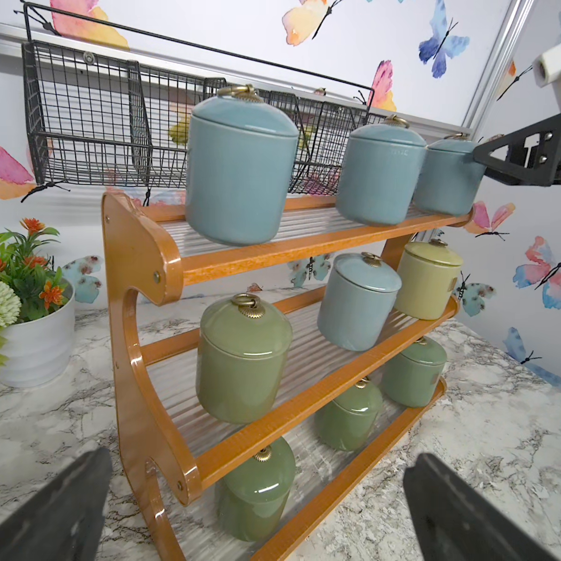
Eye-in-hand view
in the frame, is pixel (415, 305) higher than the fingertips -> Yes.
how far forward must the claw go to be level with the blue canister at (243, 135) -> Estimated 14.4 cm.
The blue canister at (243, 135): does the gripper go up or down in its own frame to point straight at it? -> In the end effector's frame, pointing straight at the blue canister at (243, 135) requires the gripper to move up.
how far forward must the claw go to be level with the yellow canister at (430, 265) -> Estimated 32.4 cm.
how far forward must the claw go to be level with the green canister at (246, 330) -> Estimated 13.5 cm.
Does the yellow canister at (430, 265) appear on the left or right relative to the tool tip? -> Right, judging by the image.
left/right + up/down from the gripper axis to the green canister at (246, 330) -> Aligning the claw with the green canister at (246, 330) in the gripper's frame takes 0.7 cm left and 4.7 cm down.
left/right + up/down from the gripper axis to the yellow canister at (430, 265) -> Move the gripper 23.4 cm right and 8.0 cm down.
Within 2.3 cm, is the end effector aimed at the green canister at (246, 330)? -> no
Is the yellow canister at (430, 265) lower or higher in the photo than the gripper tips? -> In the photo, the yellow canister at (430, 265) appears higher than the gripper tips.
